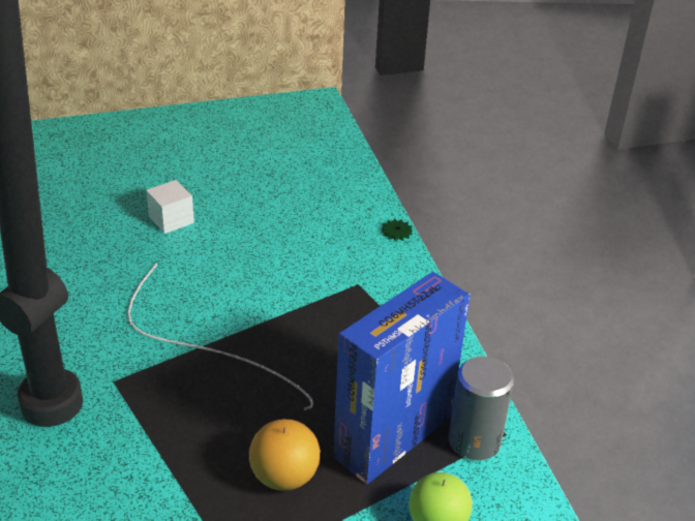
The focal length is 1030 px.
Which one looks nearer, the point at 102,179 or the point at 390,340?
the point at 390,340

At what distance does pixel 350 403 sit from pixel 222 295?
377 mm

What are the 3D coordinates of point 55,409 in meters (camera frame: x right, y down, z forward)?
(-0.356, 0.182, 1.257)

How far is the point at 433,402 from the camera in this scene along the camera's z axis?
1.25 m

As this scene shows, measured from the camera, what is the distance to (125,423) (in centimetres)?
128.6

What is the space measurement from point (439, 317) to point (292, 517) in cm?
28.7

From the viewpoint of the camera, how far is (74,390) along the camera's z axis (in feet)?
4.19

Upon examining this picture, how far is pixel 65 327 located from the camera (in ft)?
4.64

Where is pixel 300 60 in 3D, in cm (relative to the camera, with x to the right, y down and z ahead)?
(-8.7, -37.0, 190.0)

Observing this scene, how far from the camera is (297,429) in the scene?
119.0 centimetres

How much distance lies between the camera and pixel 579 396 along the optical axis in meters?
2.50

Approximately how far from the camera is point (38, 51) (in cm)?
174.6

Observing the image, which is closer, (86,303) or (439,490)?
(439,490)

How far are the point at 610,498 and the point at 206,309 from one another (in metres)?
1.21

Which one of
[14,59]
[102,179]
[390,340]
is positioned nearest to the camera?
[14,59]

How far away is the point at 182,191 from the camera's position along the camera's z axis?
1.58 metres

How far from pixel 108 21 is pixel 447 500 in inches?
41.21

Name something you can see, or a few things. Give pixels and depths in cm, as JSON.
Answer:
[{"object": "box", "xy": [398, 374], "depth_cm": 114.6}, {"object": "block", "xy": [170, 206], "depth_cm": 156.2}, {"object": "can", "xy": [480, 407], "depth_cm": 119.5}, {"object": "gear", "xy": [396, 230], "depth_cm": 160.2}]
